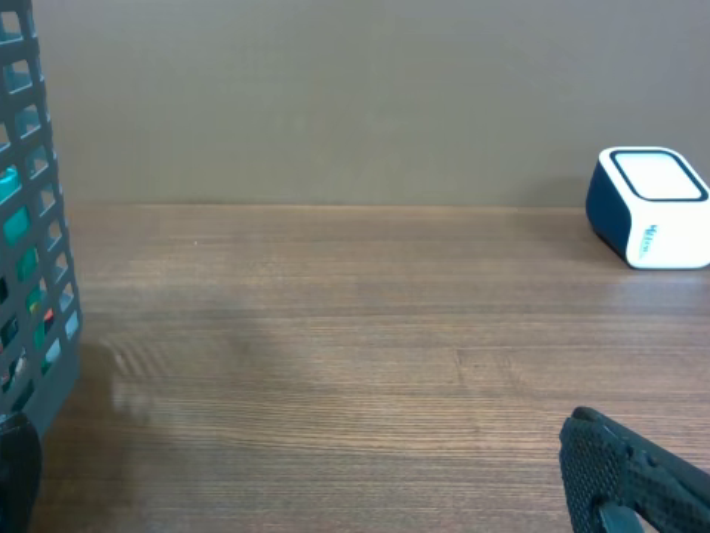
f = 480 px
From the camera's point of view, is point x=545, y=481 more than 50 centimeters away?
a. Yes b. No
b
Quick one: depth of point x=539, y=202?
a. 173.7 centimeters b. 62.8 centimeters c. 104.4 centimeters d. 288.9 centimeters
b
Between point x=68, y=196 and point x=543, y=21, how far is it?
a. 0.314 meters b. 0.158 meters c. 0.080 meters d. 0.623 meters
d
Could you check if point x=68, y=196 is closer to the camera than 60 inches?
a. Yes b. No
a
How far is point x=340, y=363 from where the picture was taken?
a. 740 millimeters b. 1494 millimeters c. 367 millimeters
c
